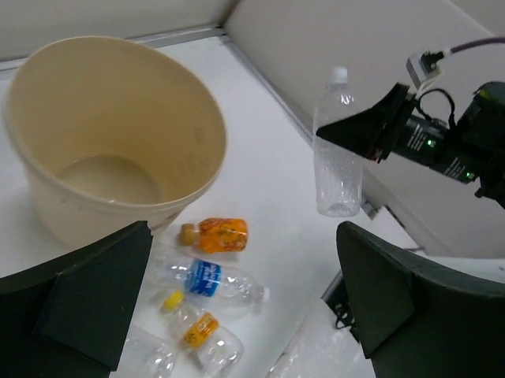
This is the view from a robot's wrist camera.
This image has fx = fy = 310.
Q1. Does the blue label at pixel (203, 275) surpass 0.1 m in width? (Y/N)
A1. N

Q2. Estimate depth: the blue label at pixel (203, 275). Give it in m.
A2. About 0.498 m.

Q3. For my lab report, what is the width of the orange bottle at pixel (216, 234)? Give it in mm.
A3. That'd be about 61 mm.

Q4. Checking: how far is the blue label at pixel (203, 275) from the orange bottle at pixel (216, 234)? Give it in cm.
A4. Estimated: 8.0 cm.

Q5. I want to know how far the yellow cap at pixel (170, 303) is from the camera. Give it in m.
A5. Estimated at 0.483 m.

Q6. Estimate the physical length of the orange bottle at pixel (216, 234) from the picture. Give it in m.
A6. It's 0.121 m long.

